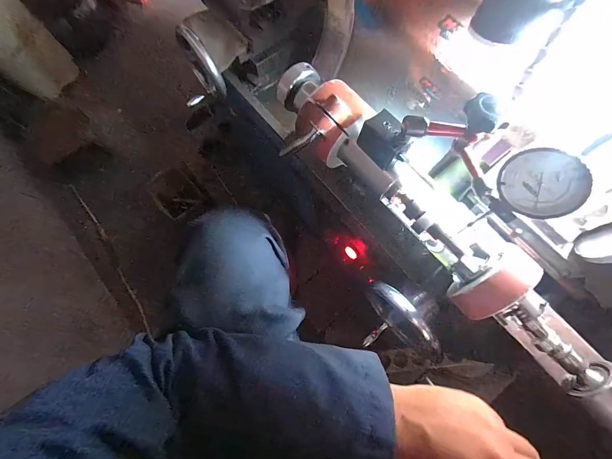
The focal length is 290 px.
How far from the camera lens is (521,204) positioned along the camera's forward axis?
9.10 inches

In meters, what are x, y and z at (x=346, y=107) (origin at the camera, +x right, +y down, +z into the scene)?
(0.042, -0.128, 0.304)

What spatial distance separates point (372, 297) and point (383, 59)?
0.375 meters

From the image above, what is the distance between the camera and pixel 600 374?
10.42 inches

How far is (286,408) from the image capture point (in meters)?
0.280

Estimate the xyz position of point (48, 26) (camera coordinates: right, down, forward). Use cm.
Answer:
(-105.1, -82.9, 117.9)

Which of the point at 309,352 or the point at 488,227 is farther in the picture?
the point at 488,227

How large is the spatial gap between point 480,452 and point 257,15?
2.136 feet

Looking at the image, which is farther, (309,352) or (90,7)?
(90,7)

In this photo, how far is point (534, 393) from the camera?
0.561m

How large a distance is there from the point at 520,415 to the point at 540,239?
1.300 feet

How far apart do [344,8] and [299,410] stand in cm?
53.2

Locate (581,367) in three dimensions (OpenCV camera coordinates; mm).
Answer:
(253, 127, 266)

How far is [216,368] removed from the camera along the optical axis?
0.287 metres

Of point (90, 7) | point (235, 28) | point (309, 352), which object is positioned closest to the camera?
point (309, 352)

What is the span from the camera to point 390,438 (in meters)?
0.240

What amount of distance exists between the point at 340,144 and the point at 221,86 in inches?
14.05

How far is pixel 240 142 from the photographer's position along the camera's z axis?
27.92 inches

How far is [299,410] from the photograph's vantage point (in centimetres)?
27.8

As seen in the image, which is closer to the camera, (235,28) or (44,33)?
(235,28)

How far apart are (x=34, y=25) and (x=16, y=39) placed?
0.336ft

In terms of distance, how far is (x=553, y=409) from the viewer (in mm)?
527

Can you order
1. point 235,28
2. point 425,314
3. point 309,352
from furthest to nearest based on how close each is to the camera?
point 235,28 → point 425,314 → point 309,352
